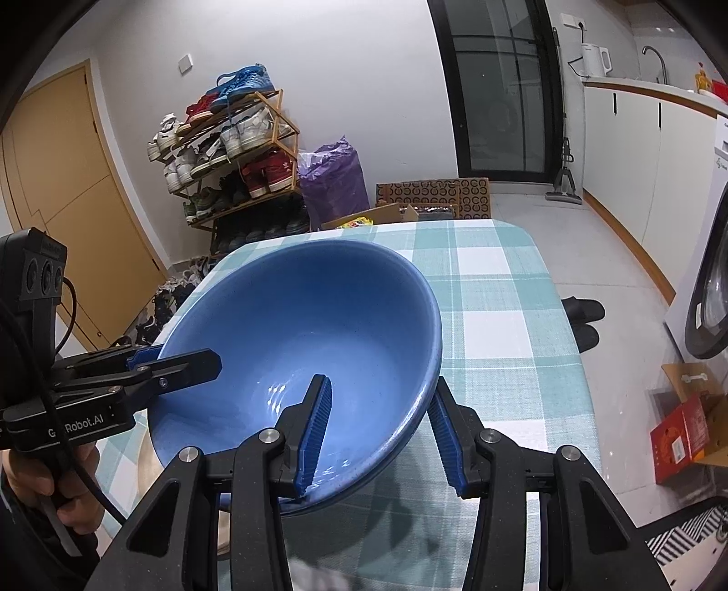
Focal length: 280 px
Q1. Nearer to camera: the shoe rack at (x=228, y=150), or the surface at (x=224, y=190)?
A1. shoe rack at (x=228, y=150)

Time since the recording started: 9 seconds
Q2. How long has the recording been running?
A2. 9 seconds

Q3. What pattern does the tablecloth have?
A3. Checked, or plaid

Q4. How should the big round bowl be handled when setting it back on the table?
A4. Keep a firm grip on its rim and lower it slowly until its base rests flat on the table.

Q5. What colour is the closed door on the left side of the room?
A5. The door is a light brown, wood-like colour.

Q6. checking depth order, the purple bag at (x=335, y=180) or the surface at (x=312, y=536) nearer the camera?
A6. surface at (x=312, y=536)

